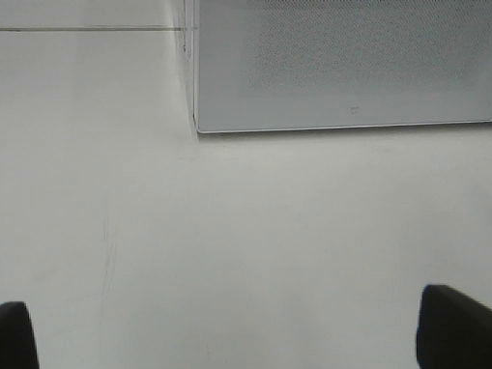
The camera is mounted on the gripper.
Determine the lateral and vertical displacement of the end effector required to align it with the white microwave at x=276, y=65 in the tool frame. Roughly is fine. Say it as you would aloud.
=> Fifty-two millimetres right and forty millimetres up.
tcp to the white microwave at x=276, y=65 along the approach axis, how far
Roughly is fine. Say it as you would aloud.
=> Three hundred eighty millimetres.
